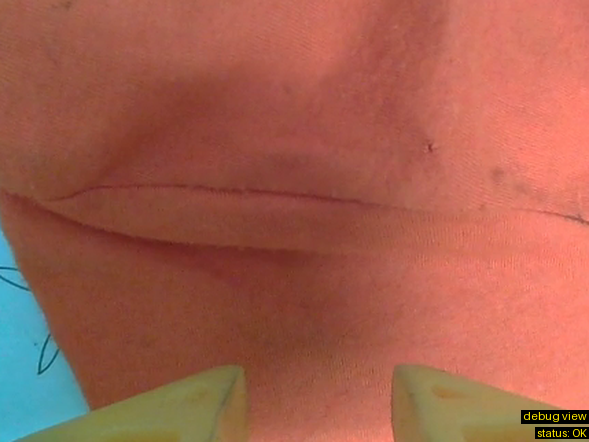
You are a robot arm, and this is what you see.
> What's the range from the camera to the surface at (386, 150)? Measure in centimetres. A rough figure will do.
~11 centimeters
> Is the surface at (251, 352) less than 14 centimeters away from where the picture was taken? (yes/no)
yes
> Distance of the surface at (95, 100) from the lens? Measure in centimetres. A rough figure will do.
~10 centimeters
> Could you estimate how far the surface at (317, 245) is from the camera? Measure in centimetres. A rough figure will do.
~11 centimeters
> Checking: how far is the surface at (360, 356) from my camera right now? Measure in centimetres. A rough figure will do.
~12 centimeters
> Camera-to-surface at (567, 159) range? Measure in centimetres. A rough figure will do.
~12 centimeters
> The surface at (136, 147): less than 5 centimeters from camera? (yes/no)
no
